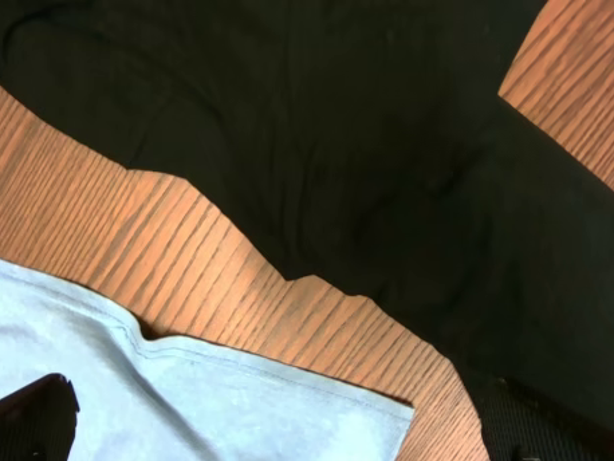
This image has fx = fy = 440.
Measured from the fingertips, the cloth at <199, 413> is 0.22 meters away.
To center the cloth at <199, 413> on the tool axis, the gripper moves 0.05 meters to the left and 0.15 meters down.
